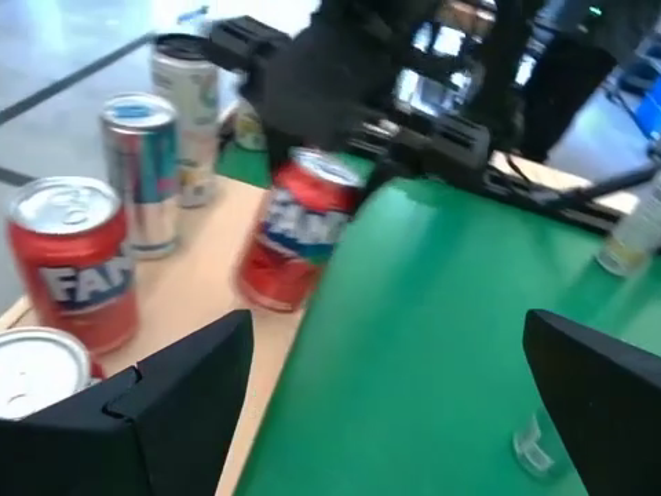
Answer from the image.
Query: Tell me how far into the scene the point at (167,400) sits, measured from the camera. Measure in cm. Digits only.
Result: 6.8
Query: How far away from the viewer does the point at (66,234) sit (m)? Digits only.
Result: 0.256
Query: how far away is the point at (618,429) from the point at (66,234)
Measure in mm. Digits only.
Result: 272
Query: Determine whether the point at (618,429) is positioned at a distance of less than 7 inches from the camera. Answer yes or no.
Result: yes
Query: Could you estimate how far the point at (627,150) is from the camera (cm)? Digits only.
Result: 322.6
